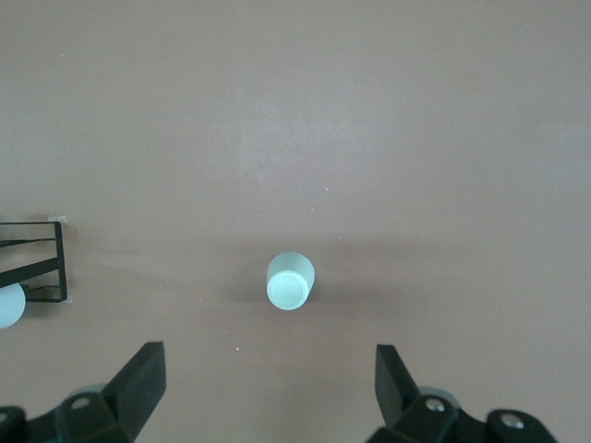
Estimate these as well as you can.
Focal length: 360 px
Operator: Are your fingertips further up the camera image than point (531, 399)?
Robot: Yes.
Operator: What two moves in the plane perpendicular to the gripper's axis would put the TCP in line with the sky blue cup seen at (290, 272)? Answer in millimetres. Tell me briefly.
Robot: The gripper should go 4 millimetres right and 44 millimetres down.
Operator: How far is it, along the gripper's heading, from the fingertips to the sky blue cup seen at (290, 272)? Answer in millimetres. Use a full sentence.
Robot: The gripper's remaining advance to be level with the sky blue cup seen at (290, 272) is 316 millimetres.
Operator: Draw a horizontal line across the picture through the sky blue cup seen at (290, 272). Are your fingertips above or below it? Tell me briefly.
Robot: In the picture, the fingertips are below the sky blue cup seen at (290, 272).
